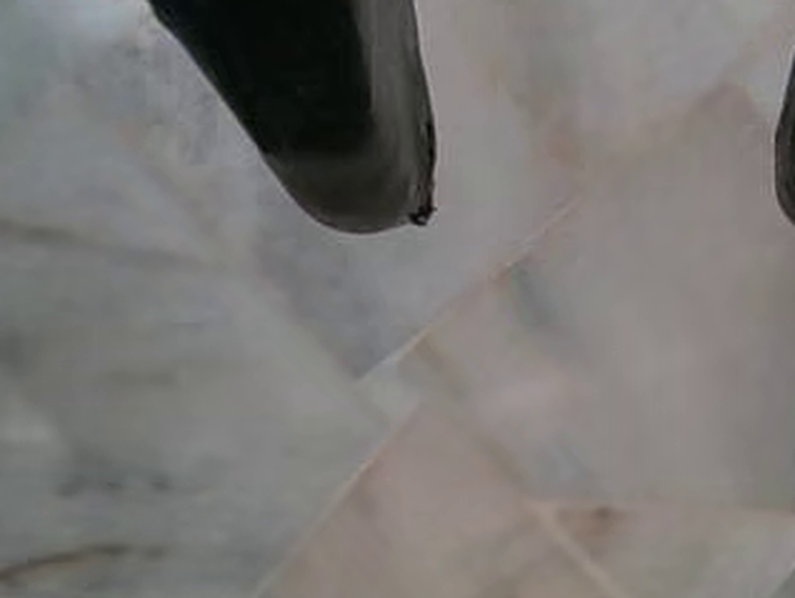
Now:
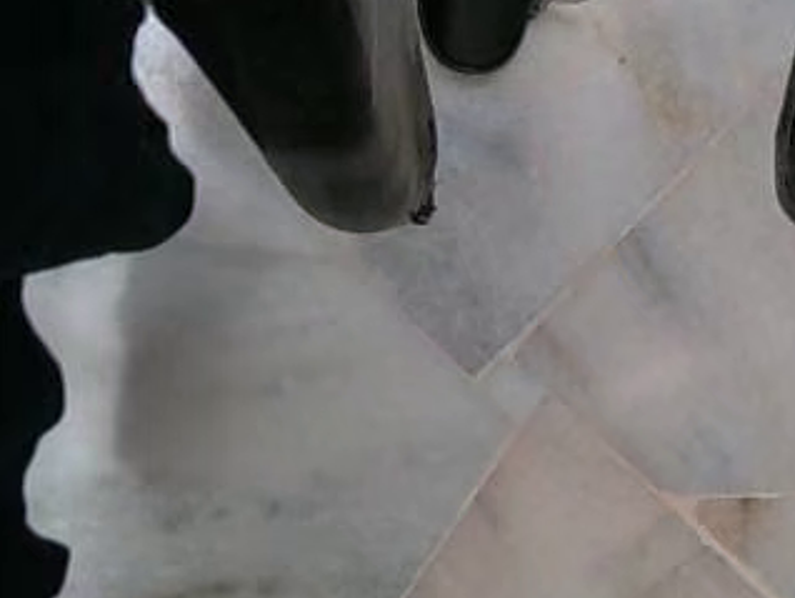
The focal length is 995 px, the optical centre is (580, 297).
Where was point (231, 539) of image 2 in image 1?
[122, 508]
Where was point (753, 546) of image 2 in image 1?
[606, 551]
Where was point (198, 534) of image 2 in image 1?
[92, 502]
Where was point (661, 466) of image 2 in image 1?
[526, 474]
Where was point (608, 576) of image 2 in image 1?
[469, 566]
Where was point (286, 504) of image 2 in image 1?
[174, 482]
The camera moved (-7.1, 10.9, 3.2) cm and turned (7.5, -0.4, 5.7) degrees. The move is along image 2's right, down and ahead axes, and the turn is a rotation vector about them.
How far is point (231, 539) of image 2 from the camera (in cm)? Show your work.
Same point in image 1: (122, 508)
Lens distortion: small
Without the rotation = (122, 508) rotated by (-7.5, 0.4, -5.7) degrees = (143, 694)
Shift in y = 694 - 539 = 155 px
Pixels from centre = 694 - 297 = 397 px
Depth = (focal length * move down - pixels from centre * move ahead) / shift = (995 * 10.9 - 397 * 3.2) / 155 = (10845.5 - 1270.4) / 155 = 9575.1 / 155 = 61.8 cm
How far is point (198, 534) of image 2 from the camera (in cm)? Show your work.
Same point in image 1: (92, 502)
Lens distortion: small
Without the rotation = (92, 502) rotated by (-7.5, 0.4, -5.7) degrees = (111, 691)
Shift in y = 691 - 534 = 157 px
Pixels from centre = 691 - 297 = 394 px
Depth = (focal length * move down - pixels from centre * move ahead) / shift = (995 * 10.9 - 394 * 3.2) / 157 = (10845.5 - 1260.8) / 157 = 9584.7 / 157 = 61.0 cm
